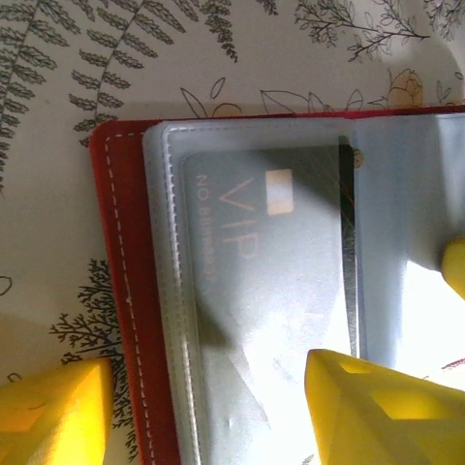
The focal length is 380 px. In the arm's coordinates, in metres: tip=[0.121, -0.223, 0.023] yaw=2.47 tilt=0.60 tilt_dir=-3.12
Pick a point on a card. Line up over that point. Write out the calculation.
Card: at (262, 262)
Where the gripper would land: (209, 371)
Error right in the image ≈ 0.014 m
Error up in the image ≈ 0.026 m
Image right, in the arm's axes = (cos(yaw), sin(yaw)) = (cos(2.47), sin(2.47)) = (-0.783, 0.622)
Image up, in the arm's axes = (-sin(yaw), cos(yaw)) = (-0.622, -0.783)
Move = error right · image right + error up · image up = 0.014 · (-0.783, 0.622) + 0.026 · (-0.622, -0.783) = (-0.027, -0.012) m
Target = tip + move = (0.121, -0.223) + (-0.027, -0.012) = (0.094, -0.235) m
Length of the move = √((-0.027)² + (-0.012)²) = 0.030 m
Lined up to begin with (within 0.02 m)? 0.030 ≥ 0.02, so no
